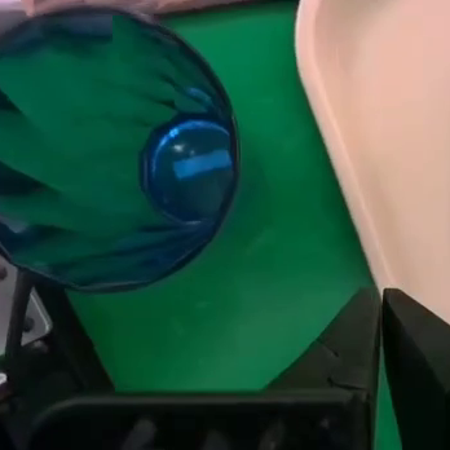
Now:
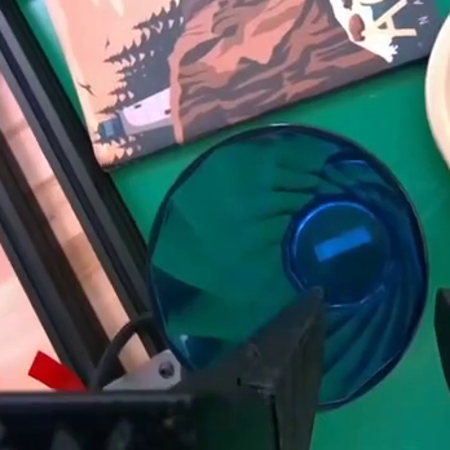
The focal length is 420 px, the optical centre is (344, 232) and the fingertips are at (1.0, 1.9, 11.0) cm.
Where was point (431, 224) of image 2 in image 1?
[287, 158]
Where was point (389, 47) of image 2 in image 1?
out of view
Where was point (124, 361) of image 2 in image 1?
out of view
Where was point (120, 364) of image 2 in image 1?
out of view
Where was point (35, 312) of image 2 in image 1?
out of view
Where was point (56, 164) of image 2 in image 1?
out of view
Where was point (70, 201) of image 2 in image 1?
out of view
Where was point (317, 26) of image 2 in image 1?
out of view
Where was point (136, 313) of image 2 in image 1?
out of view
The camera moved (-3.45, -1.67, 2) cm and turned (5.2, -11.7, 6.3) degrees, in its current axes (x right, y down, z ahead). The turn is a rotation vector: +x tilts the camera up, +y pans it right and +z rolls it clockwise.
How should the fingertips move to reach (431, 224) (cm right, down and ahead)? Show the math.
In image 1: (287, 158)
Lens distortion: small
With the camera's turn undone = (287, 158) rotated by (-5.2, 11.7, -6.3) degrees = (368, 199)
Parallax in x = 368 - 431 = -63 px
Pixels from centre = 368 - 344 = 24 px
Depth = (focal length * move right - pixels from centre * move ahead) / parallax = (420 * (-3.45) - 24 * 2) / (-63) = (-1449 - 48) / (-63) = -1497 / (-63) = 23.8 cm
Right of the camera = (x - centre x) * depth / focal length = (431 - 344) * 23.8 / 420 = 4.9 cm
Down from the camera = (y - centre y) * depth / focal length = (224 - 232) * 23.8 / 420 = -0.5 cm
Offset = (right, down, depth) - fingertips = (4.9, -0.5, 23.8) - (1.0, 1.9, 11.0) = (3.9, -2.4, 12.8) cm
Between the fingers? no
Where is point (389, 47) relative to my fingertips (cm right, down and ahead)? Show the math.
In image 1: out of view, so can't triangulate
Estimated depth ≈ 23.0 cm
Right of the camera = (x - centre x) * depth / focal length = (389 - 344) * 23.0 / 420 = 2.5 cm
Down from the camera = (y - centre y) * depth / focal length = (47 - 232) * 23.0 / 420 = -10.1 cm
Offset = (right, down, depth) - fingertips = (2.5, -10.1, 23.0) - (1.0, 1.9, 11.0) = (1.5, -12.0, 12.0) cm
Between the fingers? no
